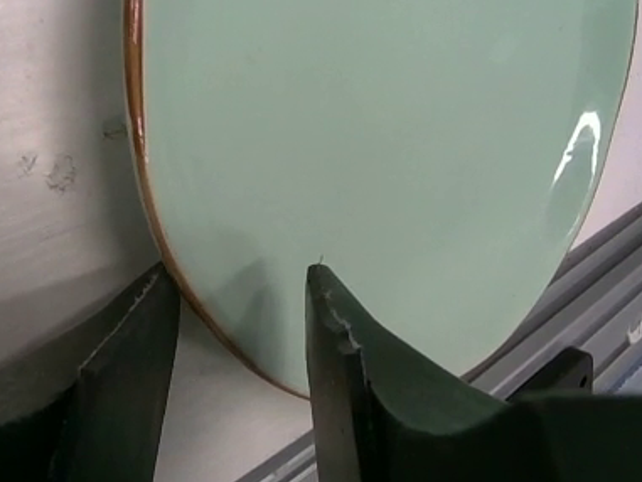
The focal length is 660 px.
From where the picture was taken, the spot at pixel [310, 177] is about 17 cm away.
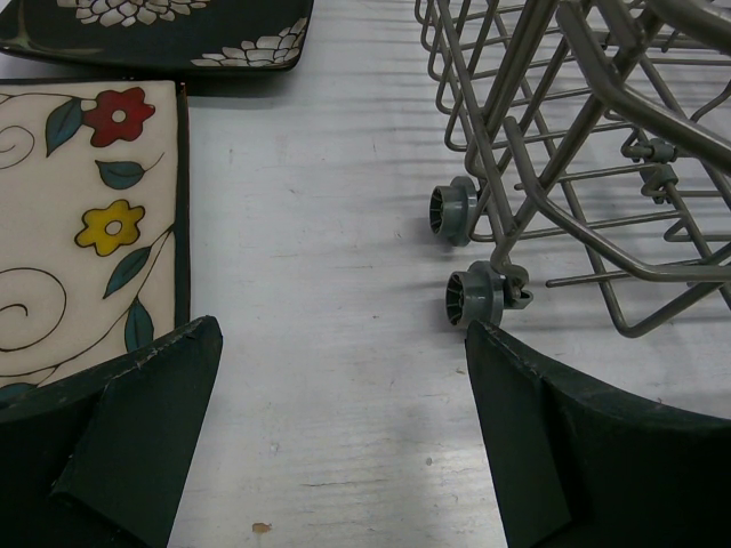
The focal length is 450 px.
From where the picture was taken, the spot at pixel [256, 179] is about 26 cm away.
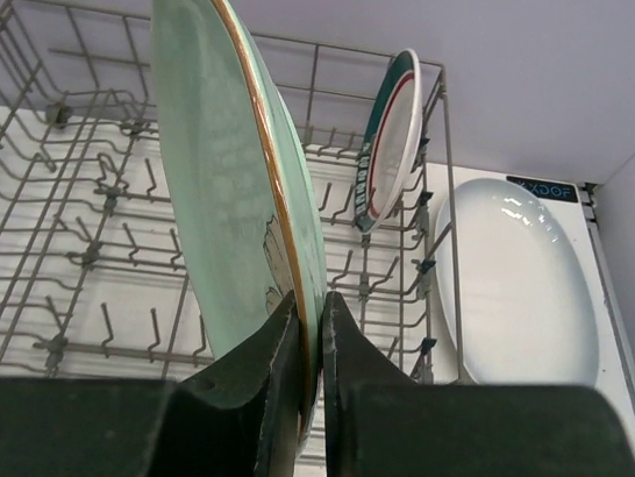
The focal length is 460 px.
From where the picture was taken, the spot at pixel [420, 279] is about 48 cm away.
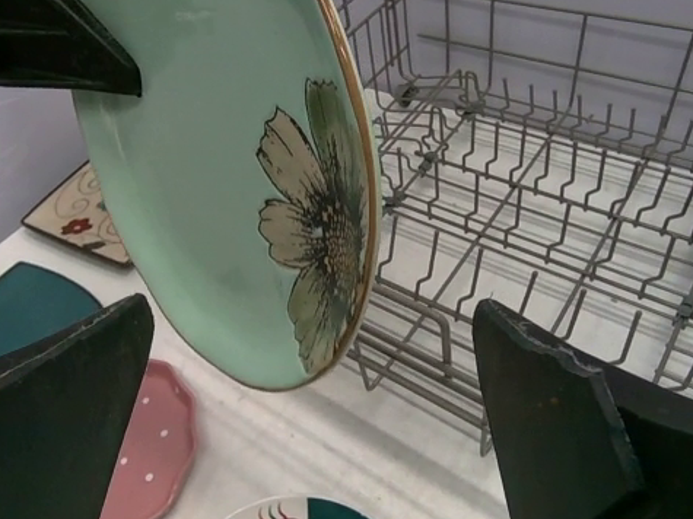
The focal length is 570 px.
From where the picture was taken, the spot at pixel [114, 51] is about 24 cm away.
